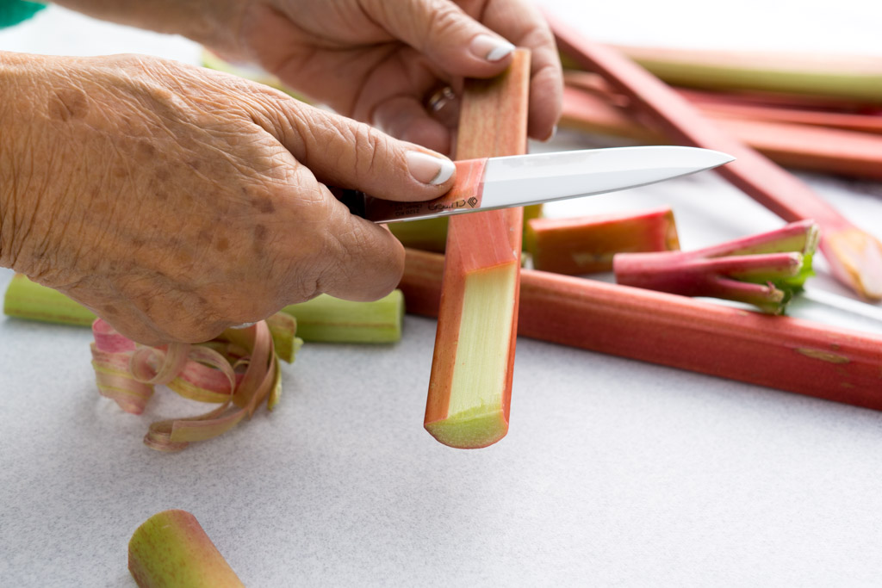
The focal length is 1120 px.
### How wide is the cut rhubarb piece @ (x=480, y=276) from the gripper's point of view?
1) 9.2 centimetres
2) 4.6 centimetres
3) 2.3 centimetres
3

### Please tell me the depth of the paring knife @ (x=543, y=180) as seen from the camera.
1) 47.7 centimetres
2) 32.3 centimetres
2

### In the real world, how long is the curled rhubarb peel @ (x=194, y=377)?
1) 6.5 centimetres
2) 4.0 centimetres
1

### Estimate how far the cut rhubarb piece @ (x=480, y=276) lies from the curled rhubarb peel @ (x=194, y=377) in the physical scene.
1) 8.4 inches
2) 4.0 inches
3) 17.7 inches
2

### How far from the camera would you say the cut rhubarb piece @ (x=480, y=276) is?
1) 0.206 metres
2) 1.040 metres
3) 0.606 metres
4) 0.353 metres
4

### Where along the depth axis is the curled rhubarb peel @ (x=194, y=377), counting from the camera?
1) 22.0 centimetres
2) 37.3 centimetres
2

